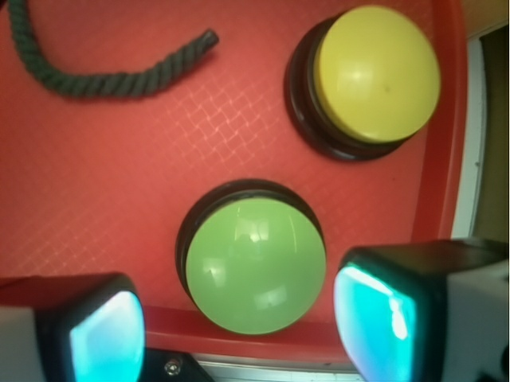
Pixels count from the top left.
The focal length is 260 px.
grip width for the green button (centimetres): 7.0
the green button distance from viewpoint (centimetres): 12.7
